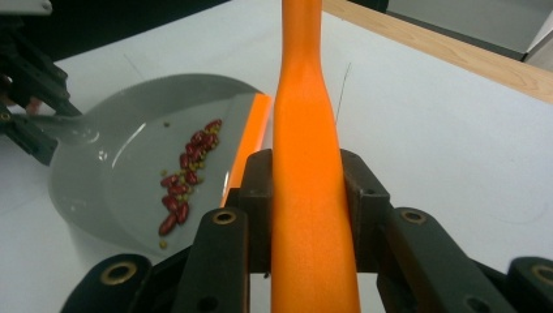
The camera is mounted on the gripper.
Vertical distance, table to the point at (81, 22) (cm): 3
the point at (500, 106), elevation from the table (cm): 0
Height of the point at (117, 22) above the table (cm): 2
